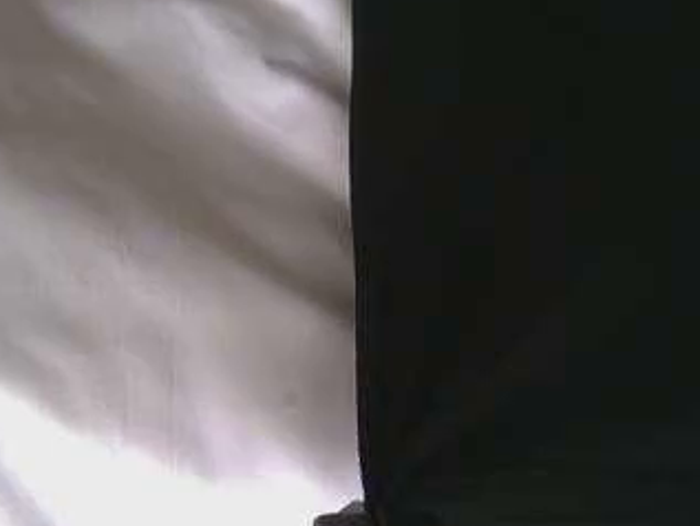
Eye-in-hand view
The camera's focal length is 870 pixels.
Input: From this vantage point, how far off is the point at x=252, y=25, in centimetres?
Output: 33.2 centimetres.
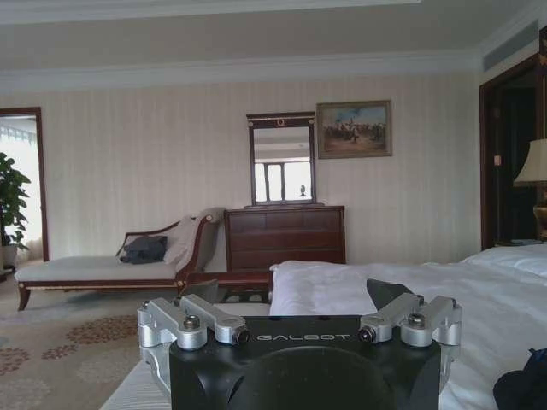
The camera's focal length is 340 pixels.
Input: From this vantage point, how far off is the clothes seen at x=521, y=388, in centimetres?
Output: 53.3 centimetres.
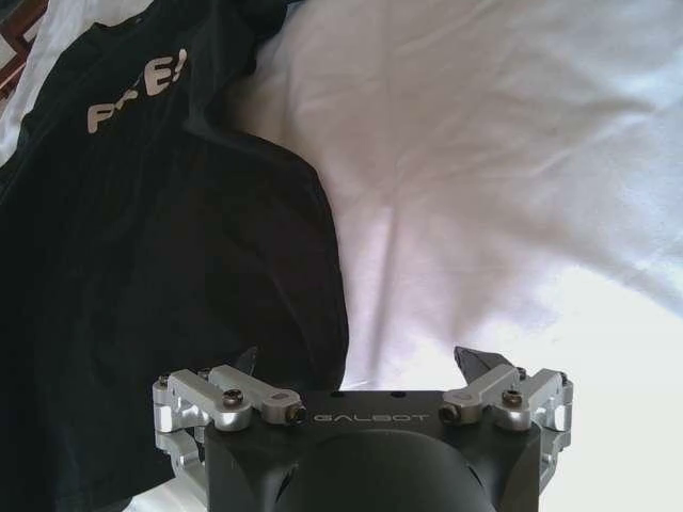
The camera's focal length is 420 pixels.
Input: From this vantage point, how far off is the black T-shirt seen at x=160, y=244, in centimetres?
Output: 37.1 centimetres.
